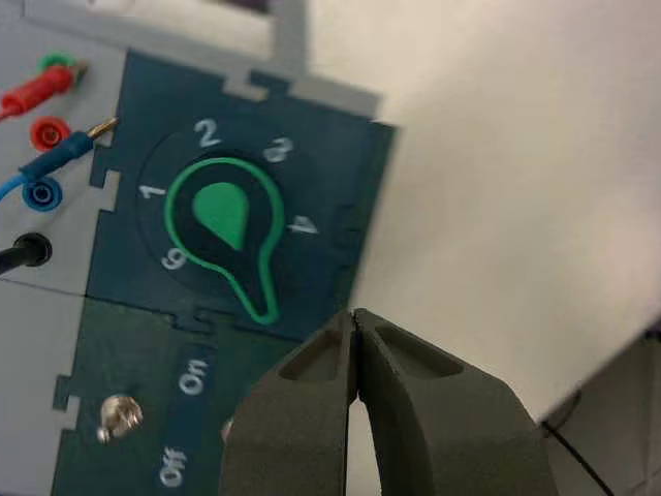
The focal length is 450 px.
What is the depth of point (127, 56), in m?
0.168
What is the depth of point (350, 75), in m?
0.263
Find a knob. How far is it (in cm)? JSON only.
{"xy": [223, 217], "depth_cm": 16.3}
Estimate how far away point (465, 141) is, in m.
0.279
